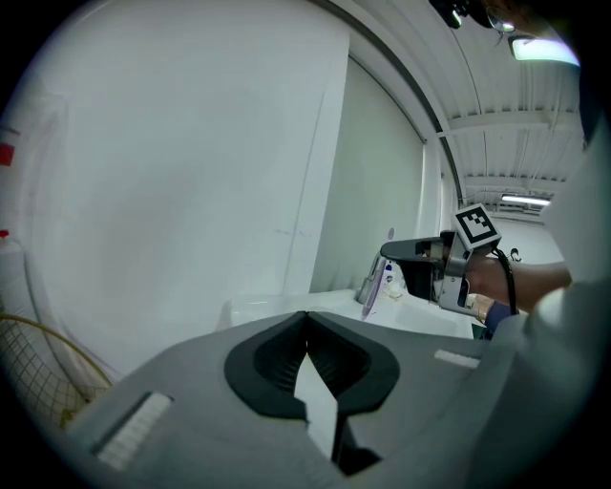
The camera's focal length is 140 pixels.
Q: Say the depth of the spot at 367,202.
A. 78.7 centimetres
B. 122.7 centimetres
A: A
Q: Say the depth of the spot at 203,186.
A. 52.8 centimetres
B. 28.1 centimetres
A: B
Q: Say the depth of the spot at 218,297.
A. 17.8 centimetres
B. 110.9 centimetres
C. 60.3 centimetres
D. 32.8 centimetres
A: D
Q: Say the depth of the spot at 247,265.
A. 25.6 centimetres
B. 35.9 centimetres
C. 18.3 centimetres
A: B
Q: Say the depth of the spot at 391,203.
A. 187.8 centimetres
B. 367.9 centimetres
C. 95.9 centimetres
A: C
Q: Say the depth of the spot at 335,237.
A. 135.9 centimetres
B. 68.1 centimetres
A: B
